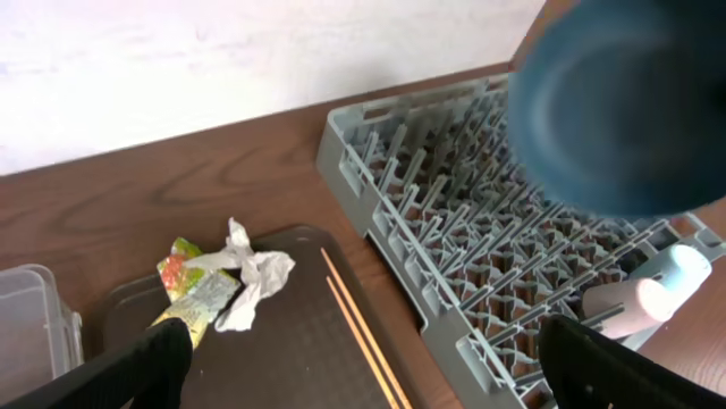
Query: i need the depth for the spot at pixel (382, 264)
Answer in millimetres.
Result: 529mm
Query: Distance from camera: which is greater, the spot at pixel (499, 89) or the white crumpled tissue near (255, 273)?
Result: The spot at pixel (499, 89)
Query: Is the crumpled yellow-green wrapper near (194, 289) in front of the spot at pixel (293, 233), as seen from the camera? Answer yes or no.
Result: Yes
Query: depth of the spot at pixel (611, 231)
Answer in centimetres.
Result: 65.1cm
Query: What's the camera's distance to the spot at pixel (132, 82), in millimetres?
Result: 470mm
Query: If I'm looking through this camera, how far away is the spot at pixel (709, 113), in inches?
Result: 10.9in
